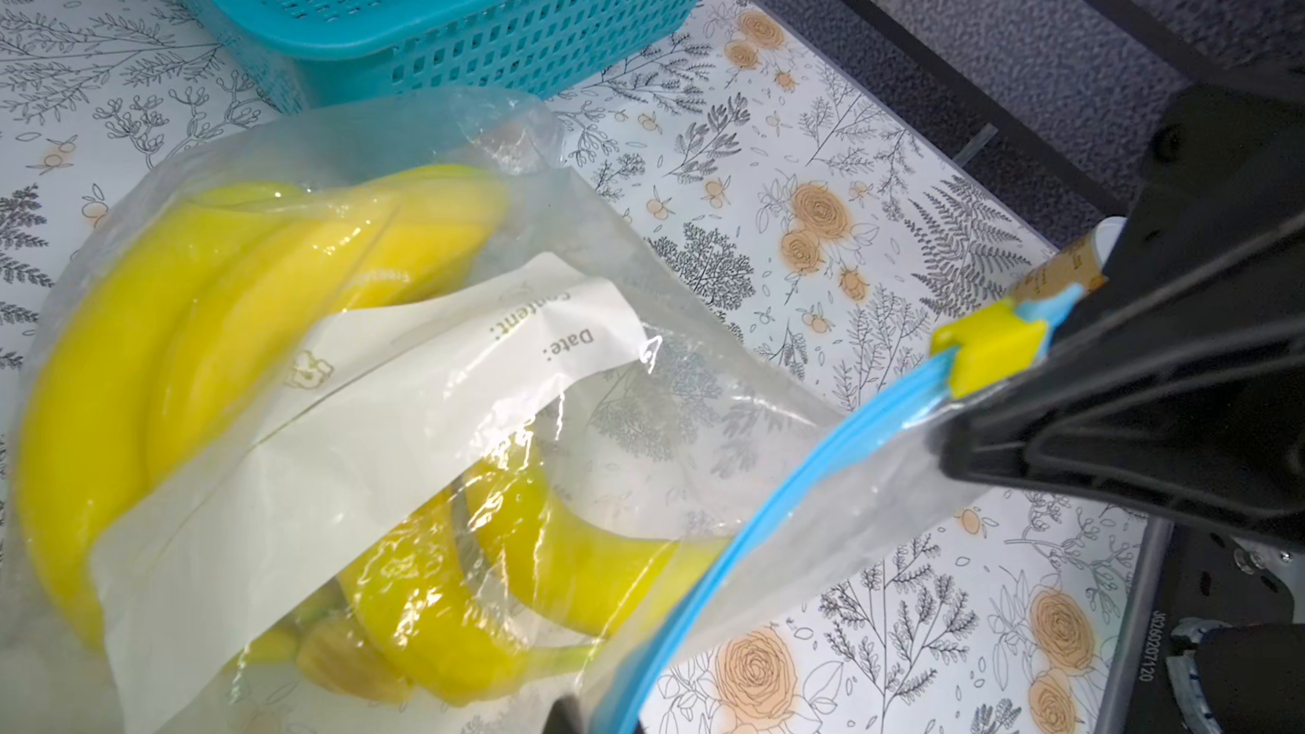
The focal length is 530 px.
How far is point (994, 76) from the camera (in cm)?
42.6
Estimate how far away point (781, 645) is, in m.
0.244
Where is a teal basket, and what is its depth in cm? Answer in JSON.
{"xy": [343, 27], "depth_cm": 18.1}
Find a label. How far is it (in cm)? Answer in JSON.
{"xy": [406, 390], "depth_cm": 12.9}
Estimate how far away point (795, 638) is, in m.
0.246
